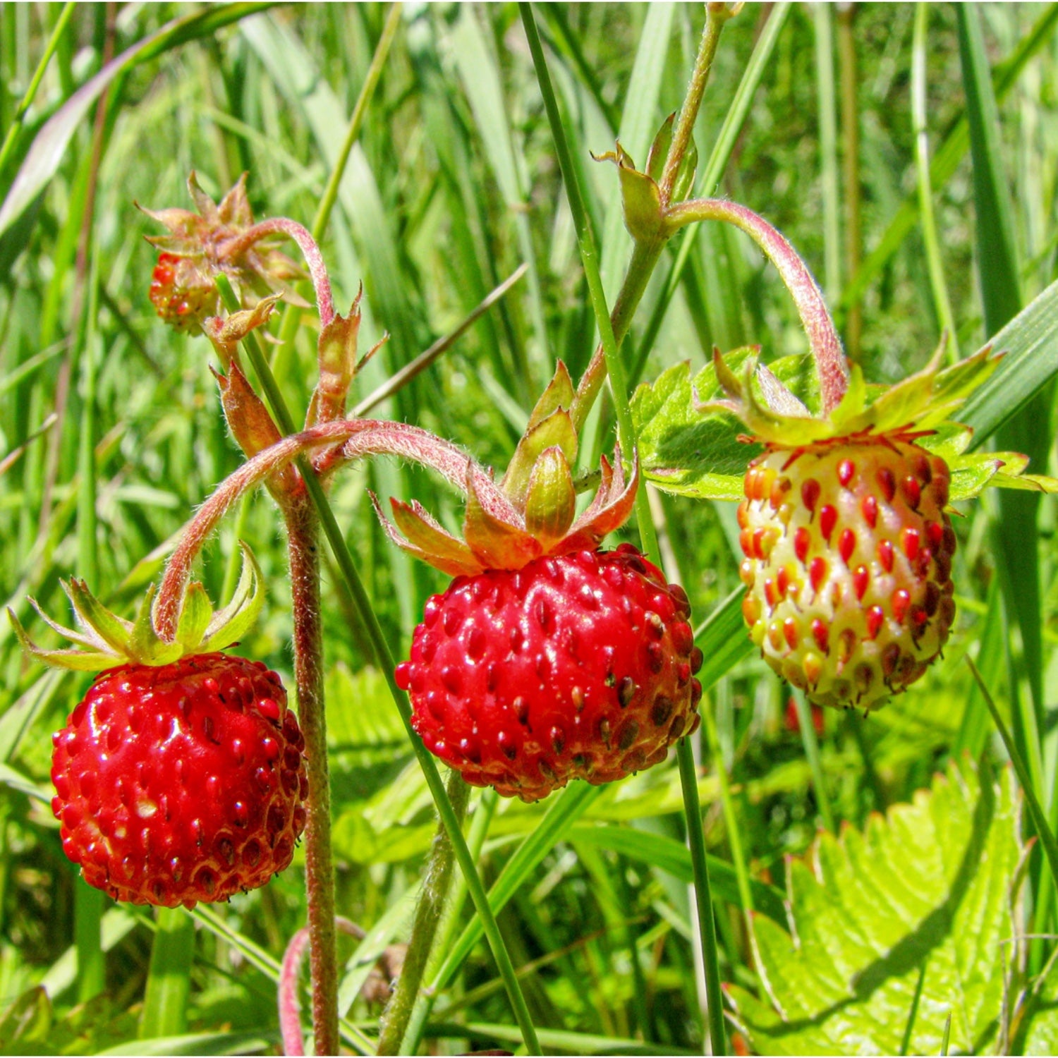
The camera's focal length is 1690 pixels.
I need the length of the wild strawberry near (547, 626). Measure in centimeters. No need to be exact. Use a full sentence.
The real-world length of the wild strawberry near (547, 626) comes to approximately 2 centimetres.
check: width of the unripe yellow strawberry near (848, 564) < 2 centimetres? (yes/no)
yes
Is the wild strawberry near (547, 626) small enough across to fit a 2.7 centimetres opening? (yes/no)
yes
